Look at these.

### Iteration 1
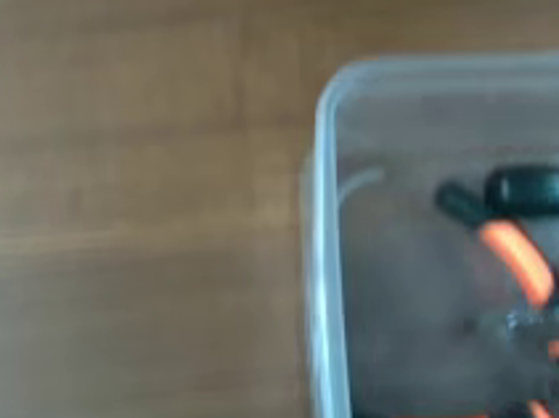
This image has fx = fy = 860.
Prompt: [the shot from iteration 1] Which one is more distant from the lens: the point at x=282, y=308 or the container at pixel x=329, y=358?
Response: the point at x=282, y=308

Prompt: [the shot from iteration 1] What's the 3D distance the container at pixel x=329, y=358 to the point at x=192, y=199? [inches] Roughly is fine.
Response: 5 inches


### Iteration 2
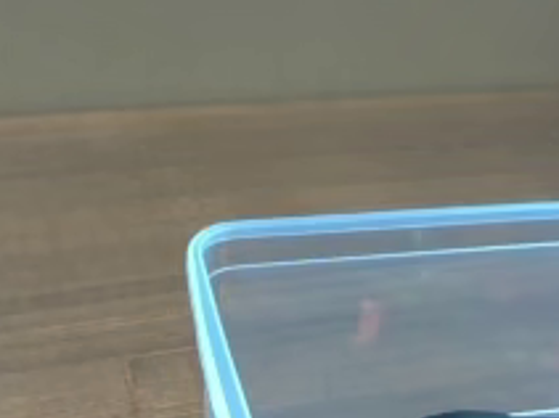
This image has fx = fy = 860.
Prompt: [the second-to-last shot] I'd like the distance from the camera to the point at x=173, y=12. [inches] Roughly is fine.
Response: 15 inches

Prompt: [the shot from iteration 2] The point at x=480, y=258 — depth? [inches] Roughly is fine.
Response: 13 inches

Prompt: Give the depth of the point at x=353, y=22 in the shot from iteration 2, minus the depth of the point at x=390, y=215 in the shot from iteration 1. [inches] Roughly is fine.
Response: 11 inches

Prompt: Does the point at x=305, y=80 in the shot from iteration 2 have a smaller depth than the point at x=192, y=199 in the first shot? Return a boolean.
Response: false

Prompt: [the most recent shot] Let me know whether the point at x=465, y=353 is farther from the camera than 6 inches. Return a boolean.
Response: true

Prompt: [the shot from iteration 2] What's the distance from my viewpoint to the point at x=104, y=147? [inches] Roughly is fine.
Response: 23 inches

